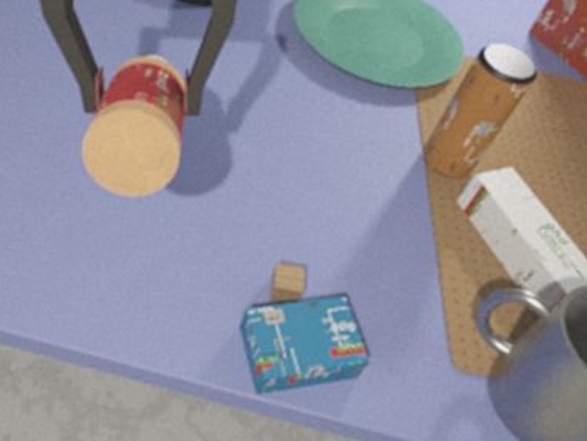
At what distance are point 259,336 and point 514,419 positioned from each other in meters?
0.196

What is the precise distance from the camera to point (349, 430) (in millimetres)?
477

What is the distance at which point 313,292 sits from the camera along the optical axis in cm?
52.5

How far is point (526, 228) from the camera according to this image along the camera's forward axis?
0.567 meters

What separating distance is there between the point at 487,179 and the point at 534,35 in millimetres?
363

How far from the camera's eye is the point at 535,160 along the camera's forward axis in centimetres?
69.2

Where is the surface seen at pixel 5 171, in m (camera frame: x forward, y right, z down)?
(0.520, -0.249, -0.042)

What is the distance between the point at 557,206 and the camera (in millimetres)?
656

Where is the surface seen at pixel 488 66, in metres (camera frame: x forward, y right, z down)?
(0.545, 0.168, -0.134)

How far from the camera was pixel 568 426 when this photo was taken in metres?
0.451

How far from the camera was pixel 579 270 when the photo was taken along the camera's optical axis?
1.810 feet

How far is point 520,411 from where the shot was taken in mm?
476

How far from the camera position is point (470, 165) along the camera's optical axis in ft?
2.058

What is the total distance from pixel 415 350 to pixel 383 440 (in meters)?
0.075

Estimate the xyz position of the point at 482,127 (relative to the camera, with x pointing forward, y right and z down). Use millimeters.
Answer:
(584, 173, -86)
